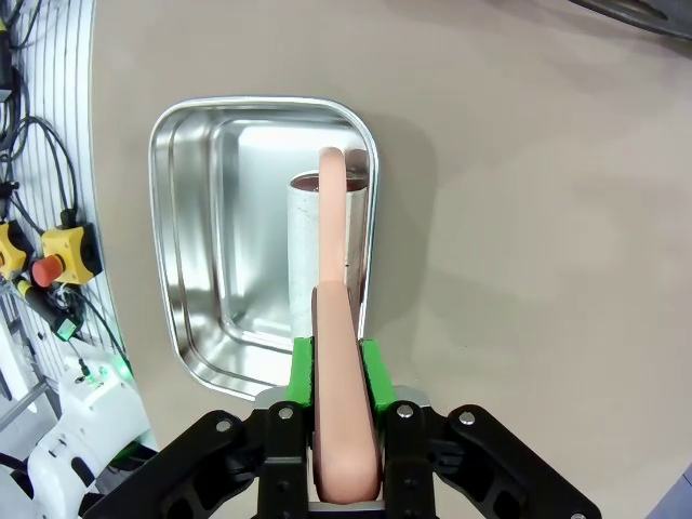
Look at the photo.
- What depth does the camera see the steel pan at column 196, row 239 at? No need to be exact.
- approx. 25 centimeters
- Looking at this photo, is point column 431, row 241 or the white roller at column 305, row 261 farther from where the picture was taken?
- point column 431, row 241
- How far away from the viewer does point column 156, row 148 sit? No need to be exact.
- approx. 19 centimeters
